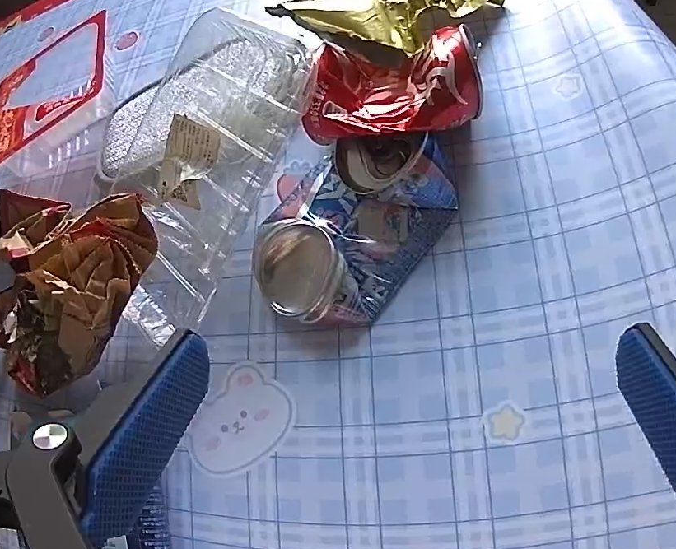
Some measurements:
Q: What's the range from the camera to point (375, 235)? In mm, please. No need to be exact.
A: 269 mm from the camera.
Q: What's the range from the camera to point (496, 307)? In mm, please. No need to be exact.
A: 243 mm from the camera.
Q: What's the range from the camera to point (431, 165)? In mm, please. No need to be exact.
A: 250 mm from the camera.
